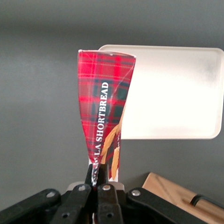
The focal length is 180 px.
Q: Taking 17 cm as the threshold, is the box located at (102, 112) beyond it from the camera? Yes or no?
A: no
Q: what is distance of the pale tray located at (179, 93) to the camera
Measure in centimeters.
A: 53.2 cm
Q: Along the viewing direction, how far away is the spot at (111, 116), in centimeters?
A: 13.1 cm
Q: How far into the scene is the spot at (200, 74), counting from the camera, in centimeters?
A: 53.1 cm
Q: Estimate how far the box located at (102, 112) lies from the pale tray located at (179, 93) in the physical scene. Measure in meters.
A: 0.455 m
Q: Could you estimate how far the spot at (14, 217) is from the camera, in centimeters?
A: 8.8 cm
